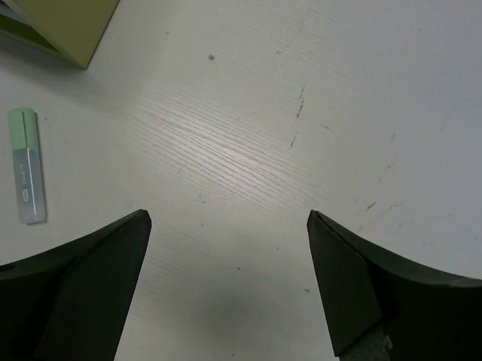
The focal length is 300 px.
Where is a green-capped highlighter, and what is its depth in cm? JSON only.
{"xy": [22, 119], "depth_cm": 29.6}
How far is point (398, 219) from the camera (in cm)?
31.2
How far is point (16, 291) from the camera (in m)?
0.061
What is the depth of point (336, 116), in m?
0.320
